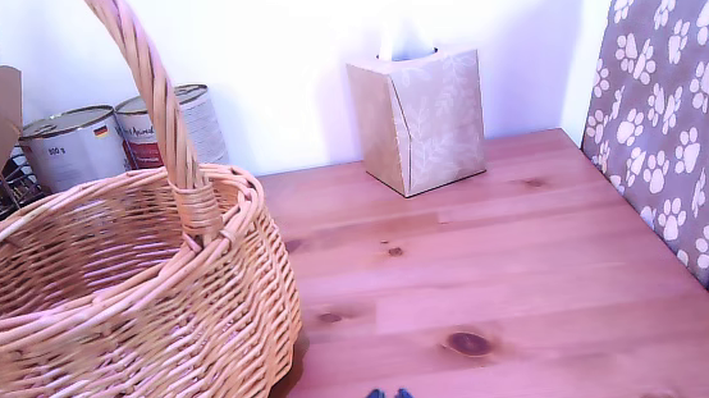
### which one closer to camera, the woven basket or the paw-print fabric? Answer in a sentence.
Between the woven basket and the paw-print fabric, the one that comes first in depth is the woven basket.

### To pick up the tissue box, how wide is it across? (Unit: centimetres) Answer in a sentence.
Edge to edge, the tissue box spans 13.5 cm.

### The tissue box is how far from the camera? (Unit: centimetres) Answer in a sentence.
Along the camera's viewing axis, the tissue box is 56.0 cm out.

